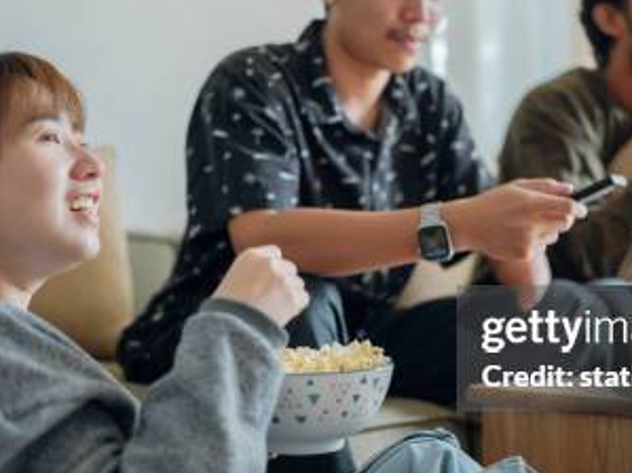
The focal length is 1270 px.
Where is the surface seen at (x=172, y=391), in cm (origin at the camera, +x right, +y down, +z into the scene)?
(-10, 10, 86)

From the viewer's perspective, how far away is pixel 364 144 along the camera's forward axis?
6.07ft

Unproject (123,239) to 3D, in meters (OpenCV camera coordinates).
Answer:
(-0.34, 0.01, 2.24)

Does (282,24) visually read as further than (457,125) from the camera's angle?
Yes

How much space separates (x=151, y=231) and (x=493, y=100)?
1.27 meters

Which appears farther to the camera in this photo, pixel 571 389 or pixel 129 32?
pixel 129 32

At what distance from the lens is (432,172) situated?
6.37 feet

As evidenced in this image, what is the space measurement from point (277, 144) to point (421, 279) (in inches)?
26.5

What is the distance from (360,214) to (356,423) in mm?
479

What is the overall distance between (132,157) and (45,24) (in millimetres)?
329

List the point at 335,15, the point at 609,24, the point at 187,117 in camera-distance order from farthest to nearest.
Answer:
the point at 187,117 > the point at 609,24 > the point at 335,15

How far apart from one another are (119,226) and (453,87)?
143cm

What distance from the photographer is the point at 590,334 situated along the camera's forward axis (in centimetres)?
179

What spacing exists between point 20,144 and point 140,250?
146 centimetres

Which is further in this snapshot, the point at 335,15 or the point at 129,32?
the point at 129,32

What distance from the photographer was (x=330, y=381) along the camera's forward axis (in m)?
1.13

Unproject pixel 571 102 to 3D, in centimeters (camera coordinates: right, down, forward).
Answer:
(43, -23, 214)

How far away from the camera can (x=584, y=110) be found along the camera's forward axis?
84.8 inches

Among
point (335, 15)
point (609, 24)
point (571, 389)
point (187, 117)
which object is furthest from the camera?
point (187, 117)

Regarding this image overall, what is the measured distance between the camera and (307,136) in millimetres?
1795

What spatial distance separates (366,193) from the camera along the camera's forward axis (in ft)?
6.02

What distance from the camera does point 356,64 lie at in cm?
185

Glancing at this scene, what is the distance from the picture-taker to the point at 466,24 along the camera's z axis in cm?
338
